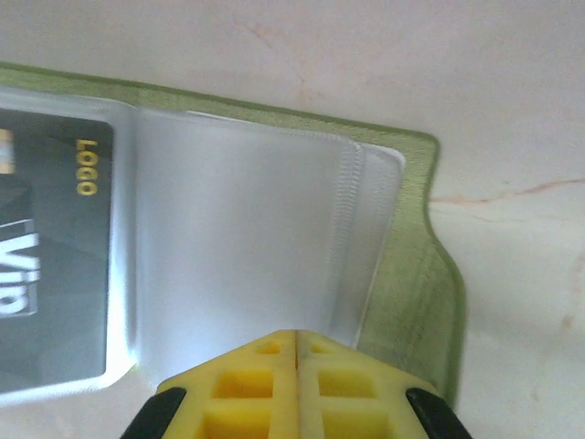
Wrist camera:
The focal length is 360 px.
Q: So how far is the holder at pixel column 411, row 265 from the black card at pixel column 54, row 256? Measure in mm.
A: 101
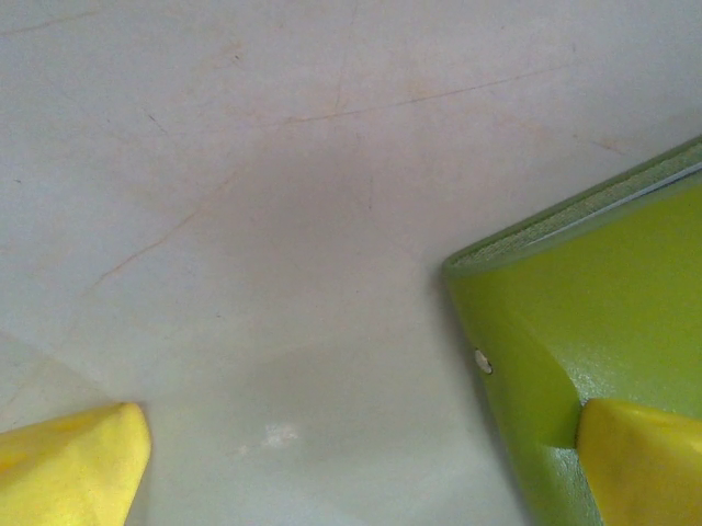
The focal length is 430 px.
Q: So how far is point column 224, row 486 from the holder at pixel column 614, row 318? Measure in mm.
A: 94
